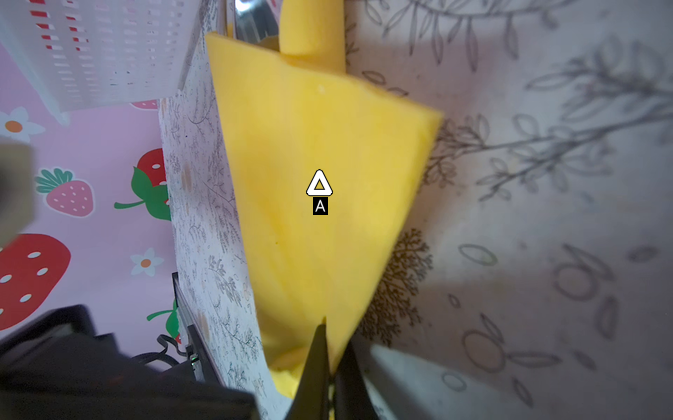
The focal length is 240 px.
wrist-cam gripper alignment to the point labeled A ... 3 millimeters to the left; 60 millimeters up
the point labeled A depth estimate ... 75 millimeters
